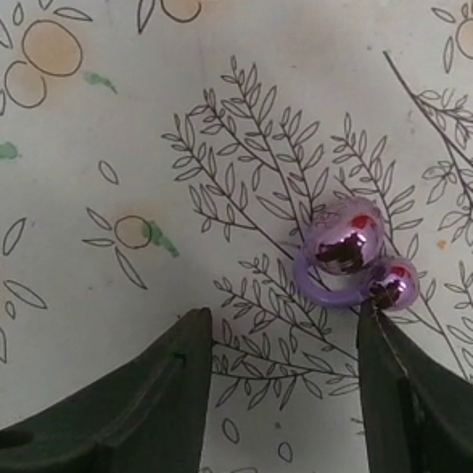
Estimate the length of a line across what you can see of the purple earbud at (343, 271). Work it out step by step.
Actual size ≈ 2.1 cm
Opposite edges: (306, 295), (381, 249)
Size in pixels = √((381 − 306)² + (295 − 249)²) = 88 px
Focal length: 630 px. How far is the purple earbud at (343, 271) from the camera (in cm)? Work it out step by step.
Depth = focal length × actual size ÷ size in pixels = 630 × 2.1 ÷ 88 = 15.0 cm
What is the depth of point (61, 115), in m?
0.138
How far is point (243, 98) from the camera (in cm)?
13.8
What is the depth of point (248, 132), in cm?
14.0
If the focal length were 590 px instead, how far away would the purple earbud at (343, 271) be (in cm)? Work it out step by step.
Depth = focal length × actual size ÷ size in pixels = 590 × 2.1 ÷ 88 = 14.1 cm
